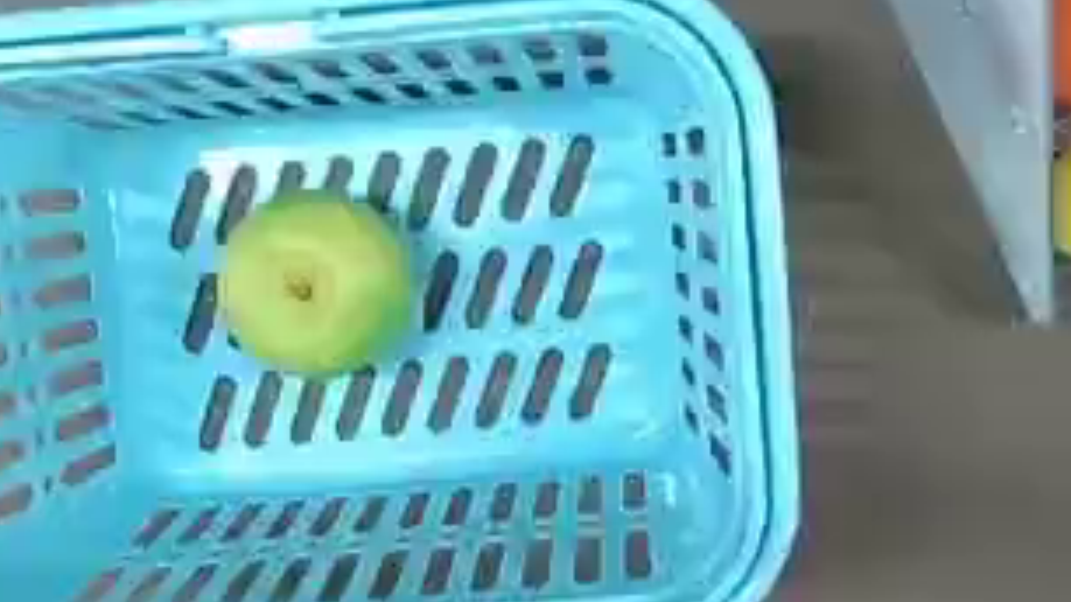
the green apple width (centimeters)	8
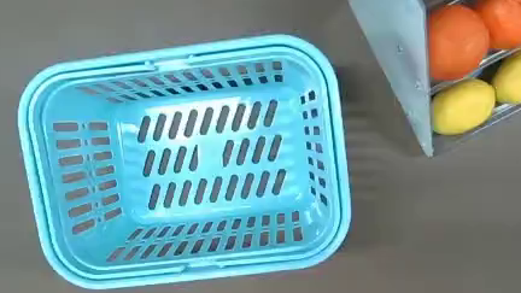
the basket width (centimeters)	32
